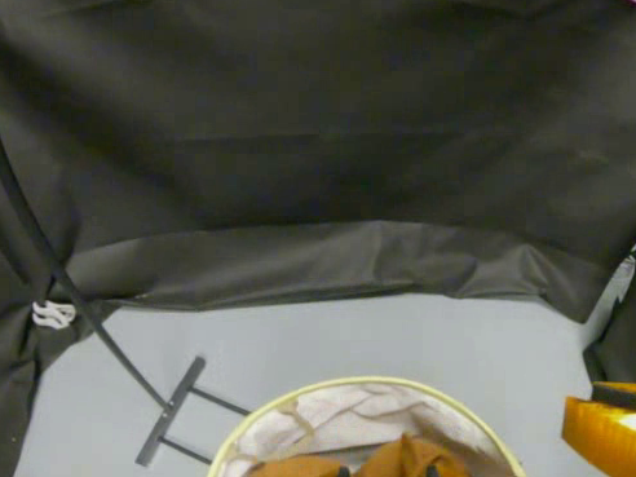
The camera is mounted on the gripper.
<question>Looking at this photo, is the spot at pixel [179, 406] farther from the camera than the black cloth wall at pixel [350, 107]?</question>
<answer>yes</answer>
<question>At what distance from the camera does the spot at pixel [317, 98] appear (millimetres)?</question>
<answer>622 millimetres</answer>
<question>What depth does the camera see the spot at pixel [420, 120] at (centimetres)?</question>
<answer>64.6 centimetres</answer>
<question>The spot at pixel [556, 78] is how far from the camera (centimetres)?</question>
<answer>56.4 centimetres</answer>
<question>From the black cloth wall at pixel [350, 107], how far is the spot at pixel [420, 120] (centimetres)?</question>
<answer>11.7 centimetres</answer>
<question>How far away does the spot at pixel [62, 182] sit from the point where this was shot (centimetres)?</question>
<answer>72.9 centimetres</answer>
